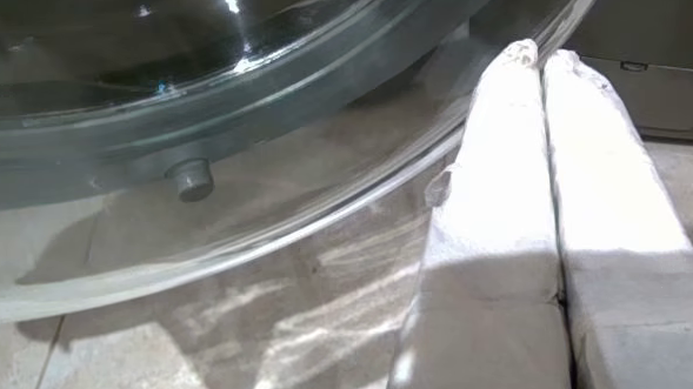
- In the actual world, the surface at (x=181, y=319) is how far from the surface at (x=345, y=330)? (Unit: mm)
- approximately 155 mm
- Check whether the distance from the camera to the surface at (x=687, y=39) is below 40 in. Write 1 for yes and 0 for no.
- 1
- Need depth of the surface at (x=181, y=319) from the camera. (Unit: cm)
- approximately 76.3 cm
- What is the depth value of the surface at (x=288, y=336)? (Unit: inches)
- approximately 29.2 in
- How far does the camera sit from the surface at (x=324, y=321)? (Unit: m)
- approximately 0.742 m
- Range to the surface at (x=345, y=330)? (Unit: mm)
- approximately 735 mm
